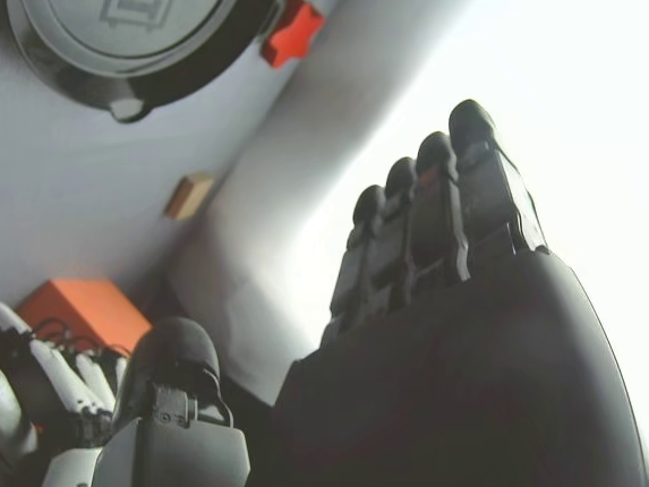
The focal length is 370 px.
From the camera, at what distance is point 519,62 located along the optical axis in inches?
12.61

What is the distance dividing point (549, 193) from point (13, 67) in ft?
1.339

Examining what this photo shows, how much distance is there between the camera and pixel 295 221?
45.9cm

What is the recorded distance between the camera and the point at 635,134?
30.5 cm

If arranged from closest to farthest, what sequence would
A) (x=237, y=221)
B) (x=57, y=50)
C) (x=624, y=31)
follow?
(x=57, y=50), (x=624, y=31), (x=237, y=221)

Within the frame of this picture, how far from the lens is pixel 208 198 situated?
0.480 metres

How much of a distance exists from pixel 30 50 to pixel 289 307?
37.9cm

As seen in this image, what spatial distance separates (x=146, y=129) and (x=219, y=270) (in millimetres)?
262

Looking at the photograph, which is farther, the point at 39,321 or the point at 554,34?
the point at 39,321

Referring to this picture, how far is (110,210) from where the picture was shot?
0.354 m

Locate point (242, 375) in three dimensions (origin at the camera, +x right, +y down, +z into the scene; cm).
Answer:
(-12.5, 20.4, 58.5)

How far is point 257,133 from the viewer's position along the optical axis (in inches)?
16.98

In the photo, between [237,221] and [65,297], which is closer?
[65,297]

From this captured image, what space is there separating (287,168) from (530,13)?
0.909ft

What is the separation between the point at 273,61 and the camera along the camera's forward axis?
1.048 feet

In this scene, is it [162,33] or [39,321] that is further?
[39,321]

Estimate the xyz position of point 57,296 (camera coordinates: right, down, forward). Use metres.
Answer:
(-0.250, 0.050, 0.375)

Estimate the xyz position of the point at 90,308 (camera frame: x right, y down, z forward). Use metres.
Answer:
(-0.231, 0.065, 0.393)

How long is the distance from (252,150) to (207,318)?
27.2cm

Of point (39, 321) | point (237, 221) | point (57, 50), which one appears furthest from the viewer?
point (237, 221)

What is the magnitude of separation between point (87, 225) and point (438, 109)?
1.109 ft

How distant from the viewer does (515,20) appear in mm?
308

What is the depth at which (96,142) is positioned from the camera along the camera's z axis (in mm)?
274
